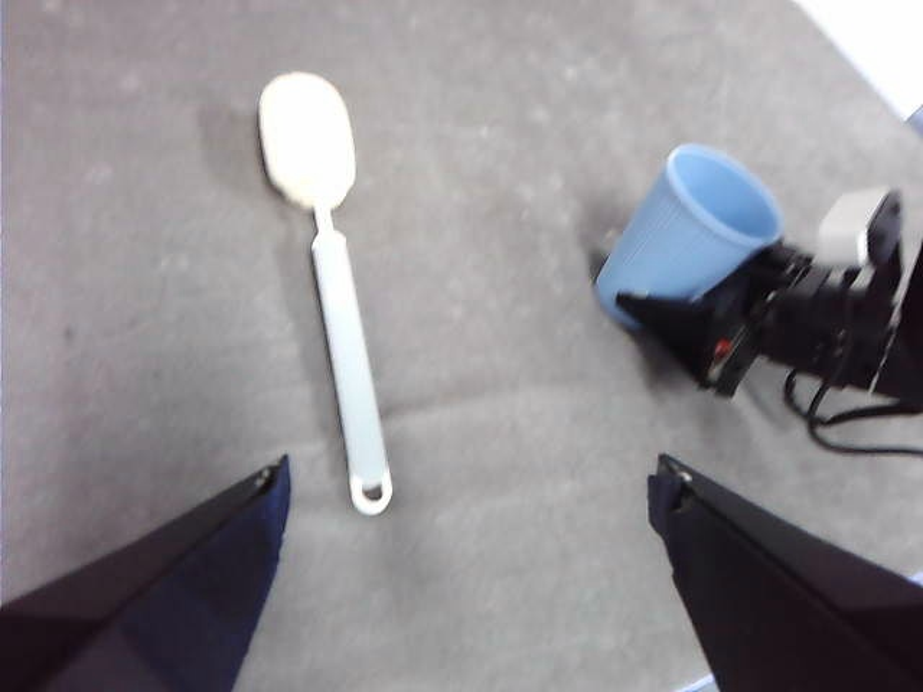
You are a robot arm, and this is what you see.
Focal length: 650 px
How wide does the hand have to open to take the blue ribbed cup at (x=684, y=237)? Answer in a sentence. The blue ribbed cup at (x=684, y=237) is approximately 66 mm in width.
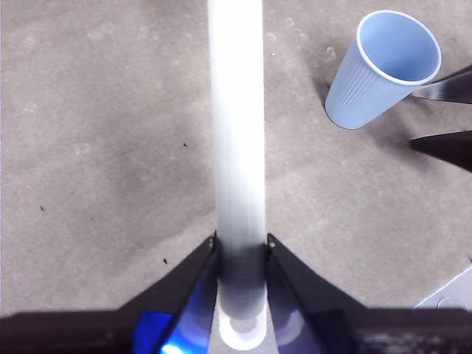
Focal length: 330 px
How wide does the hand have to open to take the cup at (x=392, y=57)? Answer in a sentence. The cup at (x=392, y=57) is approximately 73 mm in width.
